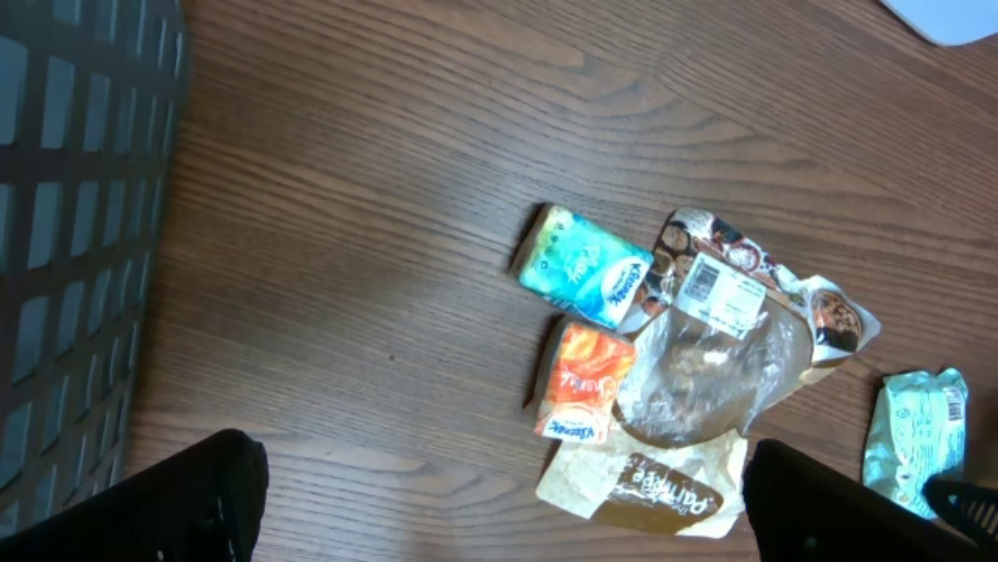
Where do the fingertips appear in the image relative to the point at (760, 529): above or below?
above
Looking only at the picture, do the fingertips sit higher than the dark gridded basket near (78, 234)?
no
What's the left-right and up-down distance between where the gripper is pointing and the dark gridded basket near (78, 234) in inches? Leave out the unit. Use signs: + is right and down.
[-5.9, -0.4]
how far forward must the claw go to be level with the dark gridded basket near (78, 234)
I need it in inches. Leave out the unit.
3.8
